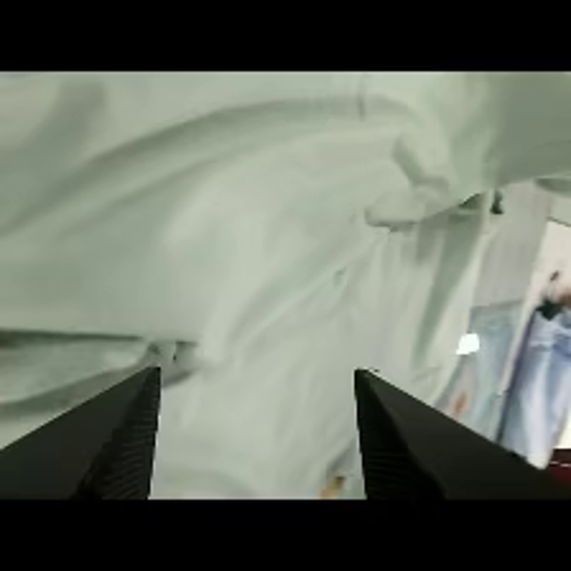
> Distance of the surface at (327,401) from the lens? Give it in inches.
The surface at (327,401) sits about 17.8 in away.
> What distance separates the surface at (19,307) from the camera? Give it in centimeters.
That's 23.1 cm.
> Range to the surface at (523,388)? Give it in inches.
It's 37.9 in away.
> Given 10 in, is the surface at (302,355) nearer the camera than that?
No
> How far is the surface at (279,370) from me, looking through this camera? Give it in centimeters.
Its depth is about 38.7 cm.
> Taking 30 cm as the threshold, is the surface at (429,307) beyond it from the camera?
Yes
